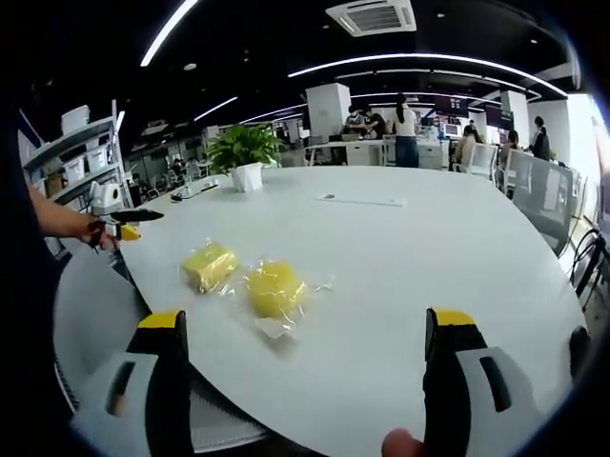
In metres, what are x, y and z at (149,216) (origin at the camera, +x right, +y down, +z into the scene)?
(-0.376, -0.021, 0.375)

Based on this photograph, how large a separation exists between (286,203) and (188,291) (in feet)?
1.50

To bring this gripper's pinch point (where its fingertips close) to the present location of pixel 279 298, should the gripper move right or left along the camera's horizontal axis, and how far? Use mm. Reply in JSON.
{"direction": "left", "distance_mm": 44}

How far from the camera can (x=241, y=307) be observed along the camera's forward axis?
0.27m

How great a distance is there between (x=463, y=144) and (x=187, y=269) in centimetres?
279.7

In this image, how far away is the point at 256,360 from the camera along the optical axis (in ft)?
0.61

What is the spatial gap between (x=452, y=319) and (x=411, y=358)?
12.7 cm

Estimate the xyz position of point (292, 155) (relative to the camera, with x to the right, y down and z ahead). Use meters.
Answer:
(-0.406, -2.011, 5.545)

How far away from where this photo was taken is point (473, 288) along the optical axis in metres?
0.22

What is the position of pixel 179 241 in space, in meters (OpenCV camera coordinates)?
(-0.378, 0.048, 0.515)

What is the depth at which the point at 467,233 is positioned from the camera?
0.35 m

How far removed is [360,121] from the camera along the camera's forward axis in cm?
379.0

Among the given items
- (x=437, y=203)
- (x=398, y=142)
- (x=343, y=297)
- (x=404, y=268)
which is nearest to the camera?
(x=343, y=297)

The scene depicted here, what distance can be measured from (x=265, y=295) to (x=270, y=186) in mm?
812

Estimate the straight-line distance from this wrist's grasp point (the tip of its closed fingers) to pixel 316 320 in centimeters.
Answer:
12.6

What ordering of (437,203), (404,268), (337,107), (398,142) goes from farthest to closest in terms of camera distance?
(337,107) > (398,142) > (437,203) > (404,268)

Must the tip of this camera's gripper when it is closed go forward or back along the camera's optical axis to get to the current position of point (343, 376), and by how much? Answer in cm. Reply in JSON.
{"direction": "forward", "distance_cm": 3.0}

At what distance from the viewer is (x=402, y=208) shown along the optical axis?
52.9cm

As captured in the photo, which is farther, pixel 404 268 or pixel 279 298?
pixel 404 268

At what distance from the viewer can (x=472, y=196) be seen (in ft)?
1.79

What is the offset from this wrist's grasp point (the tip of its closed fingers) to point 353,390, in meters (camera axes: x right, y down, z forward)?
(0.034, 0.104, 0.013)

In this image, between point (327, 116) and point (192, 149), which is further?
point (192, 149)

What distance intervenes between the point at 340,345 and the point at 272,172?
4.358ft

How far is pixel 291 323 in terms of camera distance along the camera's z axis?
0.762 ft

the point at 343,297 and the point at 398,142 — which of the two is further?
the point at 398,142

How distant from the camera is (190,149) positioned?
5.37 meters

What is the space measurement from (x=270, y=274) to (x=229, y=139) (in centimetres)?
74.5
